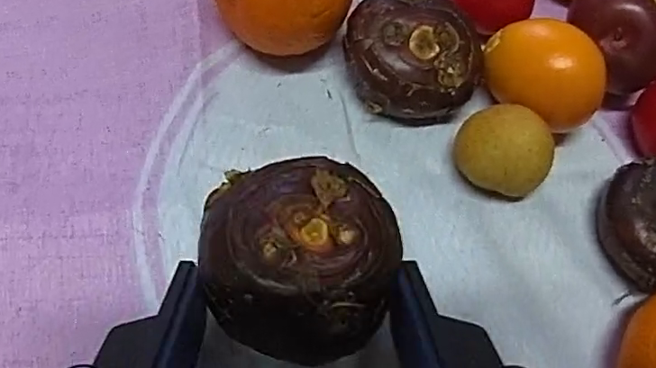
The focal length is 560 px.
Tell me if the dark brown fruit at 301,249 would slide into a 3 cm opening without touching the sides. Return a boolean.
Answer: false
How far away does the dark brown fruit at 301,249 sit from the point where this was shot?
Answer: about 10.3 cm
